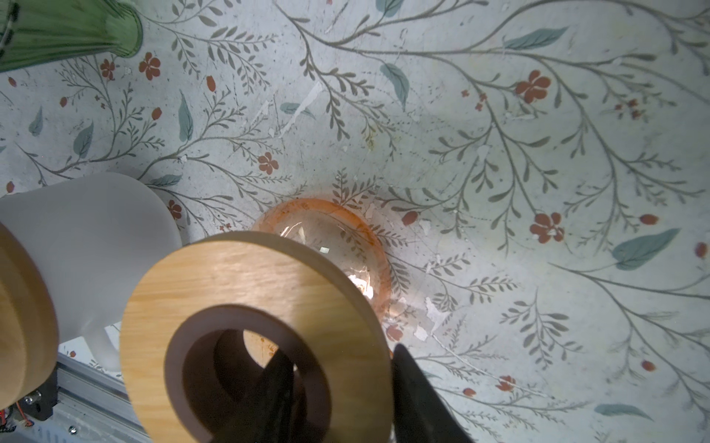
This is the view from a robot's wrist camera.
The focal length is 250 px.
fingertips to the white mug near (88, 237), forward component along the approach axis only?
approximately 5 centimeters
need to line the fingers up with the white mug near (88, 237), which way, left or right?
left
